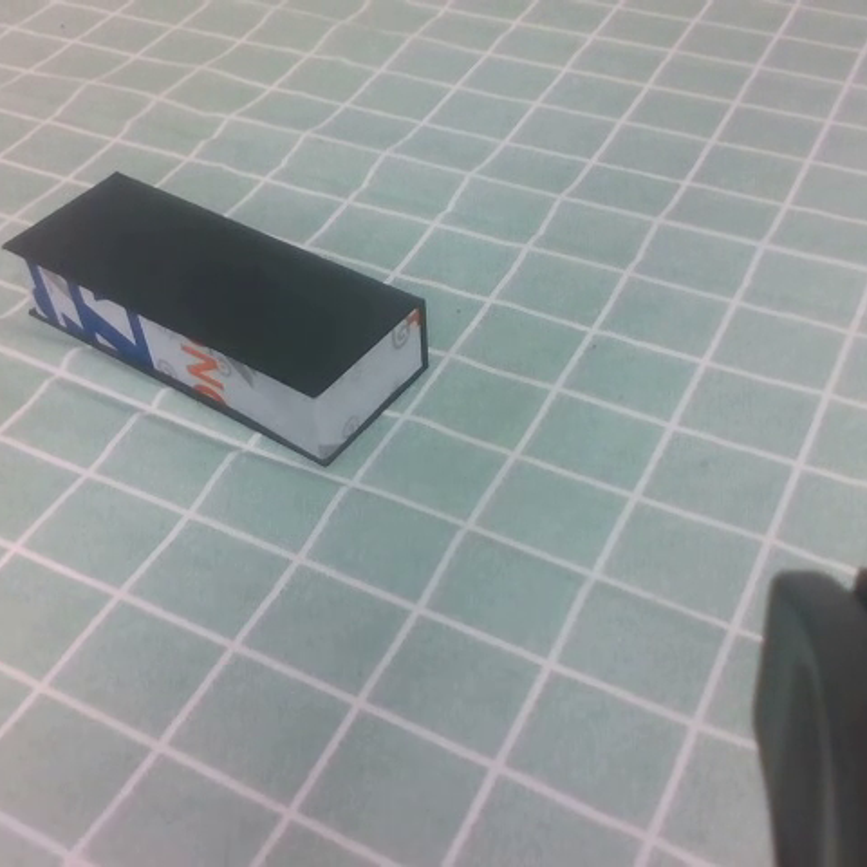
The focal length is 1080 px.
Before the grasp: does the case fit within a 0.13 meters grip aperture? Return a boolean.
true
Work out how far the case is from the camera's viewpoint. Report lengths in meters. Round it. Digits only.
0.42
